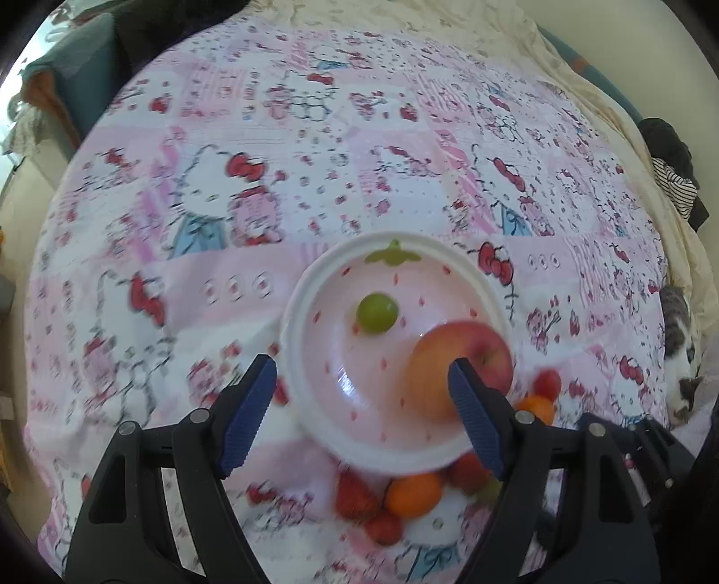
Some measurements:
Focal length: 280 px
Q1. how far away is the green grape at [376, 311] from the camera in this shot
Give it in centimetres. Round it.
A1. 21 cm

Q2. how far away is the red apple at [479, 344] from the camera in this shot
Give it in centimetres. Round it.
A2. 17 cm

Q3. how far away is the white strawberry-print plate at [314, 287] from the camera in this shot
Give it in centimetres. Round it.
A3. 21 cm

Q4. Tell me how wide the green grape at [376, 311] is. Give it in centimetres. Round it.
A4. 3 cm

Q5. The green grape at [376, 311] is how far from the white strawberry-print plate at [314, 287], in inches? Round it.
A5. 2 in

